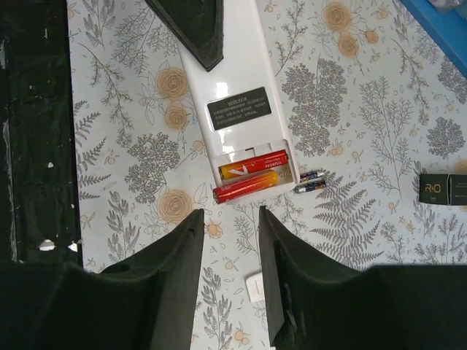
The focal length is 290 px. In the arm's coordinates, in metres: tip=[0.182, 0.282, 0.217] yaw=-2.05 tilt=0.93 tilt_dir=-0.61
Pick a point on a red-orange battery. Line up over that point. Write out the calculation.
Red-orange battery: at (257, 182)
Where the gripper would land: (203, 201)
Error right in the image ~ 0.021 m
Error up in the image ~ 0.018 m
Image right, in the arm's axes = (cos(yaw), sin(yaw)) = (cos(-2.05), sin(-2.05)) = (-0.461, -0.887)
Image up, in the arm's axes = (-sin(yaw), cos(yaw)) = (0.887, -0.461)
Move = error right * image right + error up * image up = 0.021 * (-0.461, -0.887) + 0.018 * (0.887, -0.461) = (0.006, -0.027) m
New position = tip + move = (0.182, 0.282) + (0.006, -0.027) = (0.188, 0.255) m
Distance to move = sqrt(0.006**2 + (-0.027)**2) = 0.028 m
Lined up before the move (within 0.02 m)? 0.028 >= 0.02, so no
